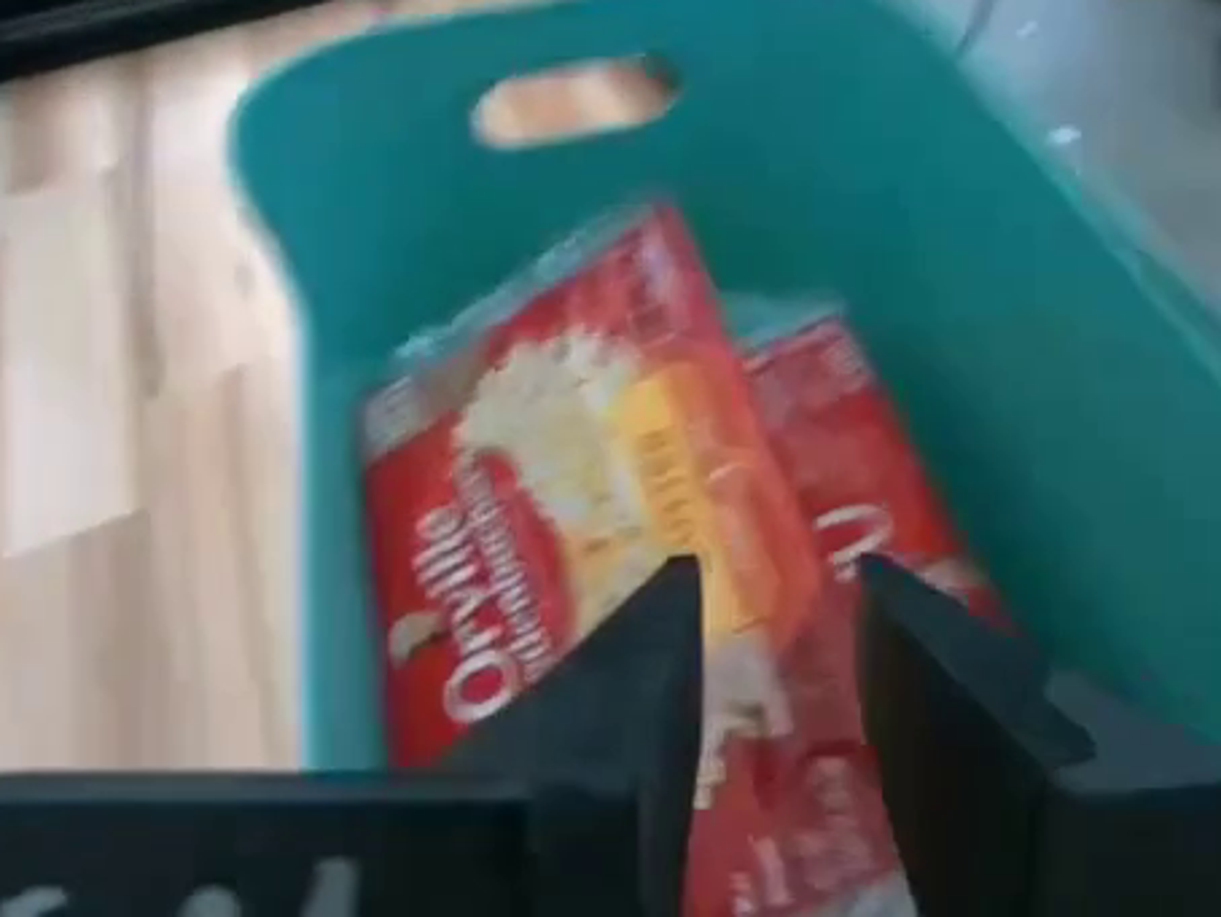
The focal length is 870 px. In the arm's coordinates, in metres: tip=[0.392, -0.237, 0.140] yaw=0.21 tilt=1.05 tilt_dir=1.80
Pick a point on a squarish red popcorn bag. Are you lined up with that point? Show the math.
Squarish red popcorn bag: at (552, 541)
Where the gripper would land, going straight down: (779, 745)
Offset right in the image ≈ -0.047 m
Offset up in the image ≈ 0.049 m
Image right, in the arm's axes = (cos(yaw), sin(yaw)) = (cos(0.21), sin(0.21)) = (0.978, 0.208)
Image up, in the arm's axes = (-sin(yaw), cos(yaw)) = (-0.208, 0.978)
Move = offset right × image right + offset up × image up = -0.047 × (0.978, 0.208) + 0.049 × (-0.208, 0.978) = (-0.056, 0.038) m
New position = tip + move = (0.392, -0.237) + (-0.056, 0.038) = (0.336, -0.199) m
Distance to move = √((-0.056)² + 0.038²) = 0.068 m
Lined up (within 0.02 m)? 0.068 ≥ 0.02, so no
